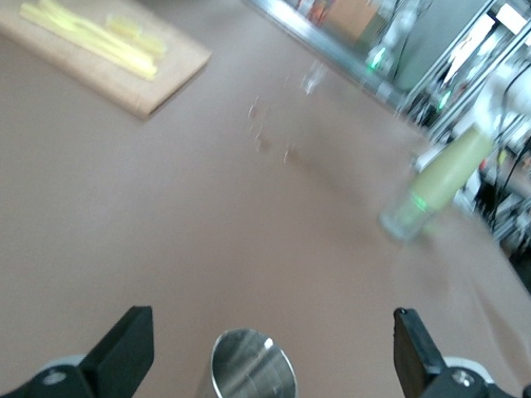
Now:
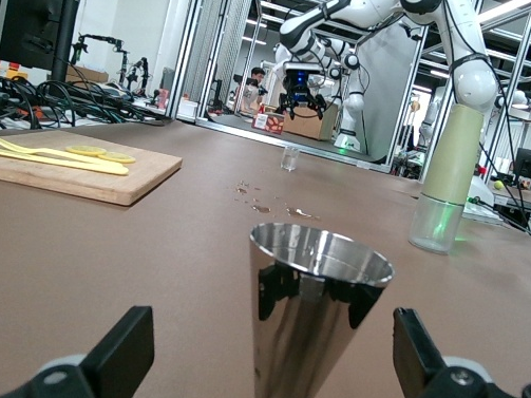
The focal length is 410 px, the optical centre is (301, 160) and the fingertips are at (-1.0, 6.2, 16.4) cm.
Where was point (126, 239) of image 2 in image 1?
[136, 164]
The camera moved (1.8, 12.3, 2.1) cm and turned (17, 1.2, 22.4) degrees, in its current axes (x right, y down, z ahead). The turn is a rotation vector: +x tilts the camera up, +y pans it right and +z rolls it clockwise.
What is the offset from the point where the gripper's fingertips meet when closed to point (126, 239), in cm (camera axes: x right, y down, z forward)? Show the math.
In image 1: (136, 164)
Lens distortion: small
Without the rotation = (136, 164) rotated by (-17, -1.2, -22.4) degrees = (154, 359)
Parallax in y = 359 − 239 = 120 px
Pixels from centre = 359 − 160 = 199 px
Depth = (focal length × move down − pixels from centre × move ahead) / parallax = (410 × 12.3 − 199 × 2.1) / 120 = (5043 − 417.9) / 120 = 4625.1 / 120 = 38.5 cm
Right of the camera ≈ -16.6 cm
Down from the camera ≈ 7.4 cm
Offset = (right, down, depth) − fingertips = (-16.6, 7.4, 38.5) − (-1.0, 6.2, 16.4) = (-15.6, 1.2, 22.1) cm
Would the fingertips close on that exact spot? no
